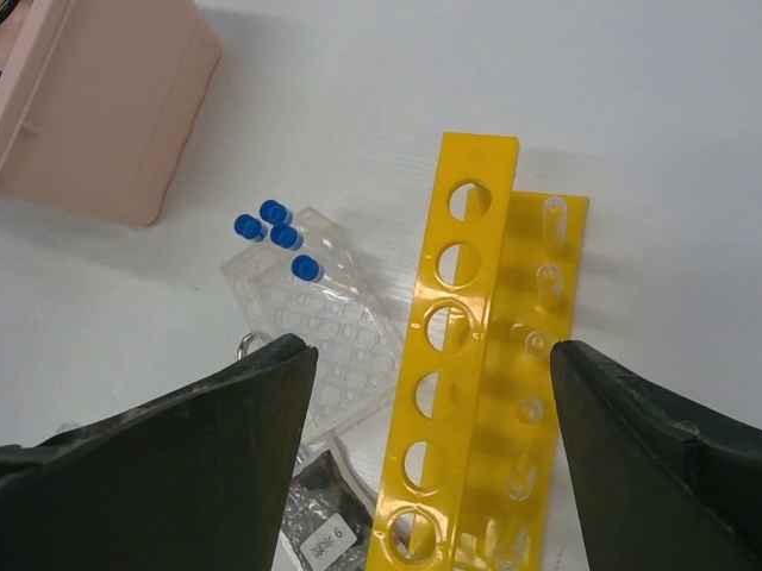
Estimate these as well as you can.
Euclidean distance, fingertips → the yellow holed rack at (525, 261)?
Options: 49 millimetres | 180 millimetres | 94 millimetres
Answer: 180 millimetres
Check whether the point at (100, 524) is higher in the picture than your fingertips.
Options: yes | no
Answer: no
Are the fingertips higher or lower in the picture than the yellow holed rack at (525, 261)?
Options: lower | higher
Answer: lower
